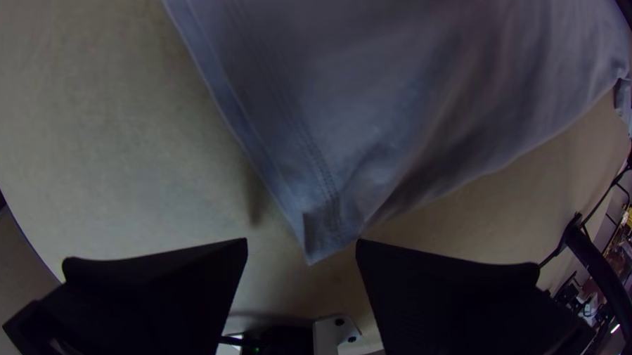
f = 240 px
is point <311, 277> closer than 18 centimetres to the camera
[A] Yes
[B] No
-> A
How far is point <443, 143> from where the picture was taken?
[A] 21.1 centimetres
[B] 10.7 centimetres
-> B
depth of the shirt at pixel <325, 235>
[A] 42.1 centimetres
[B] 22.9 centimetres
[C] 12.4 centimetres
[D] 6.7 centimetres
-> C
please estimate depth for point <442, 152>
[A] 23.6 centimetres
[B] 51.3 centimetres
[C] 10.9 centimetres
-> C
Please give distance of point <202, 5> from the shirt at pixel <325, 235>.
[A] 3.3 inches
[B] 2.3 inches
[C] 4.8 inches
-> C
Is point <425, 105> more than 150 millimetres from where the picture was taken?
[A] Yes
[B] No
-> B
